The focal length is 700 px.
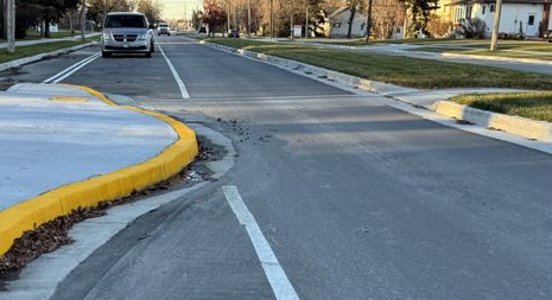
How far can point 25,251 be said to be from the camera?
4.85 metres

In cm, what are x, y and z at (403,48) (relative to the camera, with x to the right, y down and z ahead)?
(970, -777, 5474)

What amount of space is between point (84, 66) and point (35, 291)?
22329 mm

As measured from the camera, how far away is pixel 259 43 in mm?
57885

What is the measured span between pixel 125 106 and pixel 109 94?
304 centimetres

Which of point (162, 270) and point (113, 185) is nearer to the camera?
point (162, 270)

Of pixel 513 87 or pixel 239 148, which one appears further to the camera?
pixel 513 87

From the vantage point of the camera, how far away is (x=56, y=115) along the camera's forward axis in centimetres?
1072

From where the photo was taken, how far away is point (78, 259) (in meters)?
4.86

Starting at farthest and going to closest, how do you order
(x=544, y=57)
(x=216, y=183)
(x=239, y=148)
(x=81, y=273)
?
(x=544, y=57), (x=239, y=148), (x=216, y=183), (x=81, y=273)

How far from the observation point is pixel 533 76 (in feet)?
68.0

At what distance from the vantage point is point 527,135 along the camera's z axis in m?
11.3

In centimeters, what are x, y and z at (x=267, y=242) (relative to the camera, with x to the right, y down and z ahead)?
(-7, 71, 533)

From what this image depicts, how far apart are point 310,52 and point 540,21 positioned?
49825 mm

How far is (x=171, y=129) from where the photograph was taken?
9.98 metres

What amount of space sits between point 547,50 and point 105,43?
99.4 ft

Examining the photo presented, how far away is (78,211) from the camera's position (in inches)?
234

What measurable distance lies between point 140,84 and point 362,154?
1102 centimetres

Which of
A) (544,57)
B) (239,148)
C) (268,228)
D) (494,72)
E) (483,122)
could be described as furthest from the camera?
(544,57)

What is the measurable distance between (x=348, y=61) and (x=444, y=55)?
13.8 m

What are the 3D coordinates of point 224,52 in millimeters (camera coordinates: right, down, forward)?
(-3161, -5942, 43365)

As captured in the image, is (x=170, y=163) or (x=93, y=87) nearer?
(x=170, y=163)

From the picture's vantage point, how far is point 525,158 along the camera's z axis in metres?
9.30
